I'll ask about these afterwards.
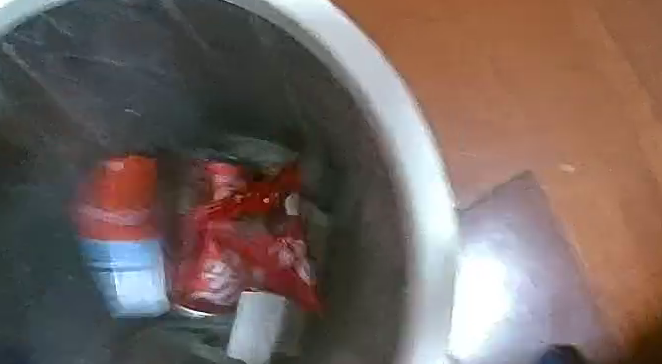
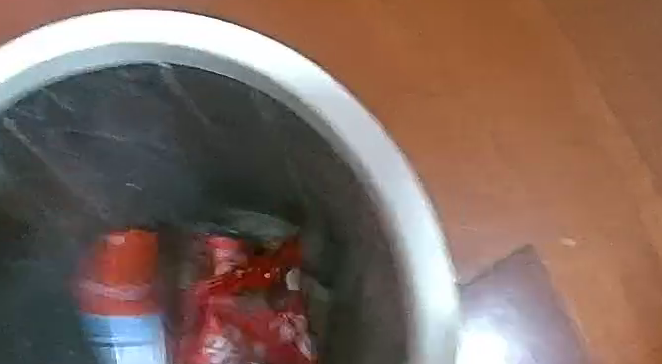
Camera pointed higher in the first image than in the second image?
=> no
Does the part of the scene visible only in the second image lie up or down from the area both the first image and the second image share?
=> up
